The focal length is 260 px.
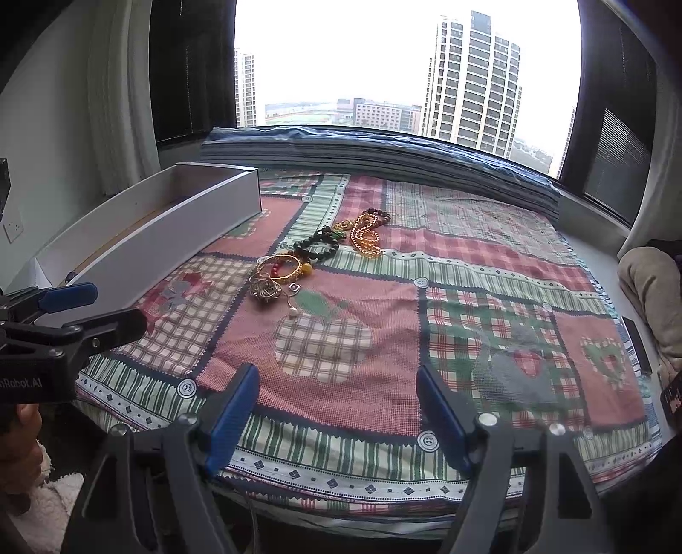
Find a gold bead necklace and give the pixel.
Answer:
[362, 235]

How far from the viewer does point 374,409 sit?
0.240 meters

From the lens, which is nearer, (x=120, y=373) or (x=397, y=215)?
(x=120, y=373)

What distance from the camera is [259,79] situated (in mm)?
676

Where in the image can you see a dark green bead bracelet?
(318, 247)

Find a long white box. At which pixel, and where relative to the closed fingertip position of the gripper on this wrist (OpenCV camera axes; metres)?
[171, 239], offset (-0.269, -0.125, 0.226)

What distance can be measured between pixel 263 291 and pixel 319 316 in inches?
3.19

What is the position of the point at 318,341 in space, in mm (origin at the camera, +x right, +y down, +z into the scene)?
(-21, 54, 298)

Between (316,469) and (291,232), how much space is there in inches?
15.54

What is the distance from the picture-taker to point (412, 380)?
0.265 metres

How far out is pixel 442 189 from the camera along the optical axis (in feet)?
2.118

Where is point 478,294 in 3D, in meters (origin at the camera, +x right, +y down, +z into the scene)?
(0.218, 0.001, 0.363)

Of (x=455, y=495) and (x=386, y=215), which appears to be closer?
(x=455, y=495)

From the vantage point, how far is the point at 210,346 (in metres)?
0.283

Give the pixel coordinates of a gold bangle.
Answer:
(279,265)

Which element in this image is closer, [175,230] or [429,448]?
[429,448]

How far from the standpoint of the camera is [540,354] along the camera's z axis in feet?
0.916

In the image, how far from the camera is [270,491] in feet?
0.561

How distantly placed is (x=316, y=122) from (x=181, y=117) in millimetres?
594

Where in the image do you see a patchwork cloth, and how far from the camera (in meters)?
(490, 298), 0.357 meters

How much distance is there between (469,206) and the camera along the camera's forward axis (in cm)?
60.0

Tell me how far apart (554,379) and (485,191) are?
589mm
